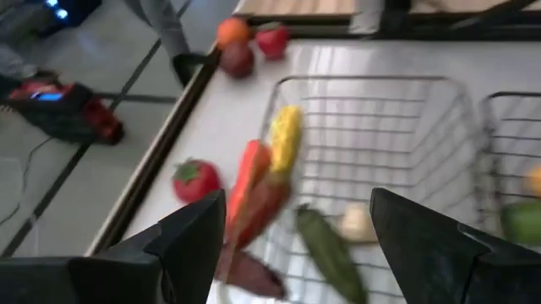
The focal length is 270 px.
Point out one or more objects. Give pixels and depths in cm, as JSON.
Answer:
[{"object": "cucumber", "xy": [329, 252], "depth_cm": 31.6}]

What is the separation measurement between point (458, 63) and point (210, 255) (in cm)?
57.1

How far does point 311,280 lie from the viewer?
334mm

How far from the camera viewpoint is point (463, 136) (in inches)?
16.04

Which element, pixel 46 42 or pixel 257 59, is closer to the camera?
pixel 257 59

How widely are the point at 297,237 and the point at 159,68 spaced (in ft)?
6.973

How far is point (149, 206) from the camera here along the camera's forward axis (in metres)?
0.434

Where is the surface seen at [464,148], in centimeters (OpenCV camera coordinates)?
(27.9, -1.0, 39.6)

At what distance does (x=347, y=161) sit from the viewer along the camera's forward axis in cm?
41.8

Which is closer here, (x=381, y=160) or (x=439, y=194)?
(x=439, y=194)

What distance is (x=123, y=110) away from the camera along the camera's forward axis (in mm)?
1901

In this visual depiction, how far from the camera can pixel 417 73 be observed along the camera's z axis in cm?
49.5

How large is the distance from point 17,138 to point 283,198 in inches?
93.80

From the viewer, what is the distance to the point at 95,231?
1.396 metres

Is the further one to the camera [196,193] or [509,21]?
[509,21]

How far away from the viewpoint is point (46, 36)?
2.749 m

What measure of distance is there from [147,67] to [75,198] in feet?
3.681

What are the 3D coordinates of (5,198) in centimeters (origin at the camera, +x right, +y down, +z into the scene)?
(-159.8, 25.8, 161.9)
